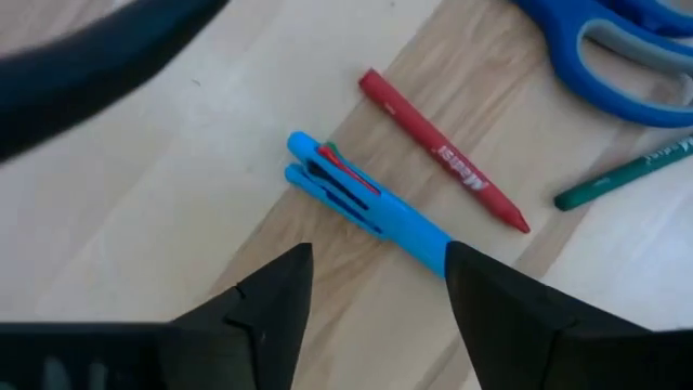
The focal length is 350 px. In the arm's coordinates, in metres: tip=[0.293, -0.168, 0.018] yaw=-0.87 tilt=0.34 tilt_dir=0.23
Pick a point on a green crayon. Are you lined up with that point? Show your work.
Green crayon: at (628, 171)
Going straight down, the gripper lands at: (364, 245)
Error right in the picture ≈ 0.106 m
Error up in the picture ≈ 0.028 m
Picture right, in the arm's axes = (cos(yaw), sin(yaw)) = (cos(-0.87), sin(-0.87)) = (0.645, -0.764)
Picture up, in the arm's axes = (-sin(yaw), cos(yaw)) = (0.764, 0.645)
Move = error right * picture right + error up * picture up = 0.106 * (0.645, -0.764) + 0.028 * (0.764, 0.645) = (0.090, -0.063) m
Goal = tip + move = (0.293, -0.168) + (0.090, -0.063) = (0.383, -0.231) m
Distance to move = sqrt(0.090^2 + (-0.063)^2) = 0.110 m
Lined up (within 0.02 m)? 0.110 >= 0.02, so no
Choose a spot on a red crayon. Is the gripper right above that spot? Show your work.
Red crayon: at (442, 151)
Going straight down, the gripper lands at: (364, 245)
Error right in the picture ≈ 0.028 m
Error up in the picture ≈ 0.036 m
Picture right, in the arm's axes = (cos(yaw), sin(yaw)) = (cos(-0.87), sin(-0.87)) = (0.645, -0.764)
Picture up, in the arm's axes = (-sin(yaw), cos(yaw)) = (0.764, 0.645)
Move = error right * picture right + error up * picture up = 0.028 * (0.645, -0.764) + 0.036 * (0.764, 0.645) = (0.046, 0.002) m
Goal = tip + move = (0.293, -0.168) + (0.046, 0.002) = (0.339, -0.166) m
Distance to move = sqrt(0.046^2 + 0.002^2) = 0.046 m
Lined up (within 0.02 m)? 0.046 >= 0.02, so no
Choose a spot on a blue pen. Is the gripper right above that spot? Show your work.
Blue pen: at (363, 194)
Going straight down, the gripper lands at: (364, 245)
Error right in the picture ≈ -0.002 m
Error up in the picture ≈ 0.020 m
Picture right, in the arm's axes = (cos(yaw), sin(yaw)) = (cos(-0.87), sin(-0.87)) = (0.645, -0.764)
Picture up, in the arm's axes = (-sin(yaw), cos(yaw)) = (0.764, 0.645)
Move = error right * picture right + error up * picture up = -0.002 * (0.645, -0.764) + 0.020 * (0.764, 0.645) = (0.014, 0.014) m
Goal = tip + move = (0.293, -0.168) + (0.014, 0.014) = (0.307, -0.154) m
Distance to move = sqrt(0.014^2 + 0.014^2) = 0.01980 m
Lined up (within 0.02 m)? 0.01980 < 0.02, so yes
